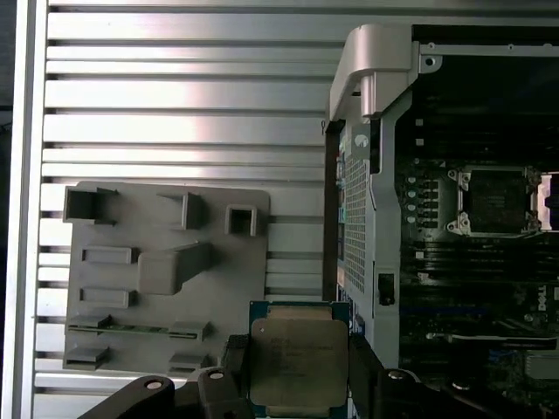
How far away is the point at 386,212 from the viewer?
21.4cm

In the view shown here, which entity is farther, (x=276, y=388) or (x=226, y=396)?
(x=276, y=388)

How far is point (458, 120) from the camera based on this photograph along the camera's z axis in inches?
14.28

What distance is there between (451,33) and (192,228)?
0.28 metres

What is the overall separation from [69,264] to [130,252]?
7.8cm

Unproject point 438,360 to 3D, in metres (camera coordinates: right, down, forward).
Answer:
(0.167, 0.153, 0.358)

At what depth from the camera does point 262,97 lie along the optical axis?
0.39 m

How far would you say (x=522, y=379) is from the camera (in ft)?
1.17

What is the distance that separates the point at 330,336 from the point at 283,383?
0.03m

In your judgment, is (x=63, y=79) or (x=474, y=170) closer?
(x=474, y=170)

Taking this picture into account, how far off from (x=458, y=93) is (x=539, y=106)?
0.10 meters

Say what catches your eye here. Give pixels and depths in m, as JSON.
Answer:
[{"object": "cpu", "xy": [299, 361], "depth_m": 0.150}]

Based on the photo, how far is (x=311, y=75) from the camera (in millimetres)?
391

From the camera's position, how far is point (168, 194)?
0.35 metres

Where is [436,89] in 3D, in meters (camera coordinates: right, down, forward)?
(0.136, -0.106, 0.294)

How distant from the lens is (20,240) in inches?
15.52

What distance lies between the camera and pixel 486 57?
21.9cm

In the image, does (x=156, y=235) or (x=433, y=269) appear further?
(x=156, y=235)
